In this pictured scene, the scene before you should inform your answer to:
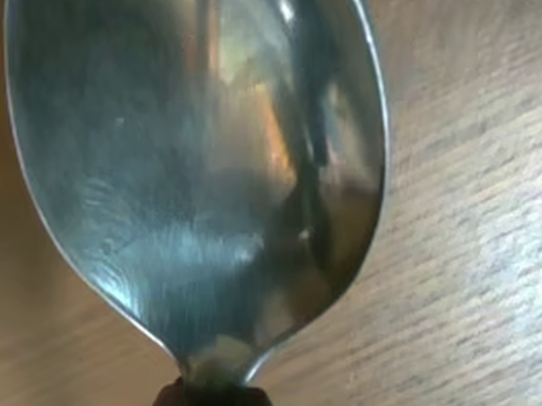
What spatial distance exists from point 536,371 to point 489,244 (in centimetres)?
3.4

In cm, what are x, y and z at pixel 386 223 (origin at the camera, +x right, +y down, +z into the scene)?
(2.3, 0.4, 13.9)

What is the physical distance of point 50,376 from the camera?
0.138 meters

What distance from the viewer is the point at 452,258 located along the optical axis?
14.4 cm

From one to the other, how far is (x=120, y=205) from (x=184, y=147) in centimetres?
1.2

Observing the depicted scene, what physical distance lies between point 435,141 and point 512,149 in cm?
1.6

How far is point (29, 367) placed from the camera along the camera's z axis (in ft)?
0.448

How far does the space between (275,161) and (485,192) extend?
0.229 feet

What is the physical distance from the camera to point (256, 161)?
85 mm

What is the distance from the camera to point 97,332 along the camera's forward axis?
0.137 metres

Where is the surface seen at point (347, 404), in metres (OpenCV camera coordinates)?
(0.016, 0.044, 0.151)

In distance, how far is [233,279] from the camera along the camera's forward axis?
9.0cm

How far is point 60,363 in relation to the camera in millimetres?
137

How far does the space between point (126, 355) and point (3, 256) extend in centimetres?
3.3

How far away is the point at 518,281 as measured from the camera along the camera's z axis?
0.484 ft

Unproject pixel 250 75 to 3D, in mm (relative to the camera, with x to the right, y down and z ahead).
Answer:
(-3, -16, 82)

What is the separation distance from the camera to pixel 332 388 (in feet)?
0.489
